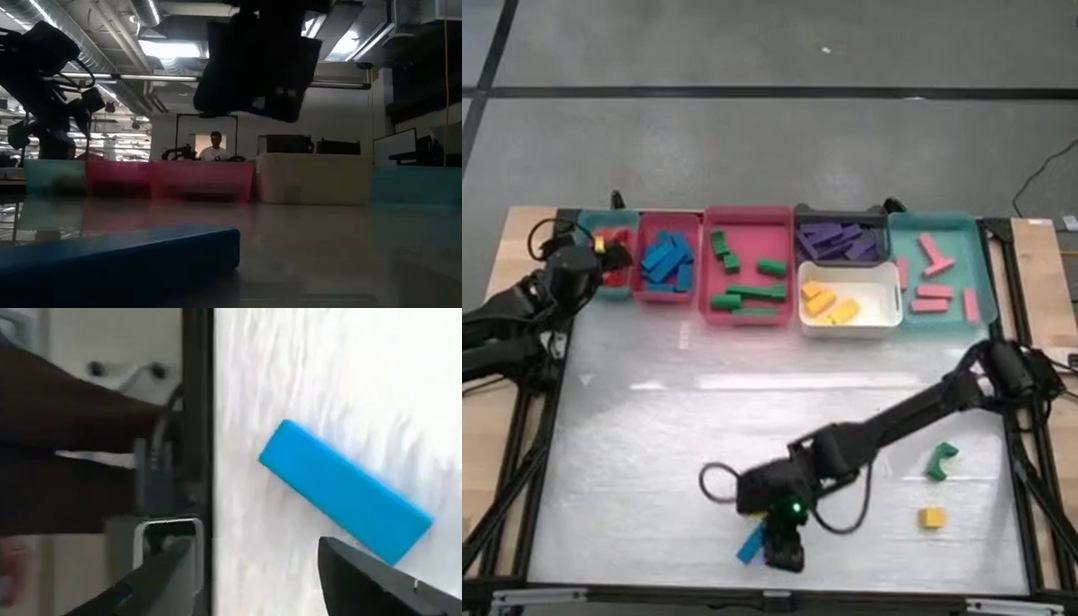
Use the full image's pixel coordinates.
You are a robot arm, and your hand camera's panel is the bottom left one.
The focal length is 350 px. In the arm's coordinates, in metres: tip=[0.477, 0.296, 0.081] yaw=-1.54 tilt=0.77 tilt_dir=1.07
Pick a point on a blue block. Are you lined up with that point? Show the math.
Blue block: pixel (343, 505)
Spot straight below the gripper: (342, 532)
Error right in the picture: about 0.006 m
Error up in the picture: about 0.013 m
Picture right, in the arm's axes = (cos(yaw), sin(yaw)) = (cos(-1.54), sin(-1.54)) = (0.031, -1.000)
Picture up, in the arm's axes = (-sin(yaw), cos(yaw)) = (1.000, 0.031)
Move = error right * picture right + error up * picture up = 0.006 * (0.031, -1.000) + 0.013 * (1.000, 0.031) = (0.013, -0.006) m
New position = tip + move = (0.477, 0.296) + (0.013, -0.006) = (0.490, 0.290) m
Distance to move = sqrt(0.013^2 + (-0.006)^2) = 0.014 m
Lined up (within 0.02 m)? 0.014 < 0.02, so yes
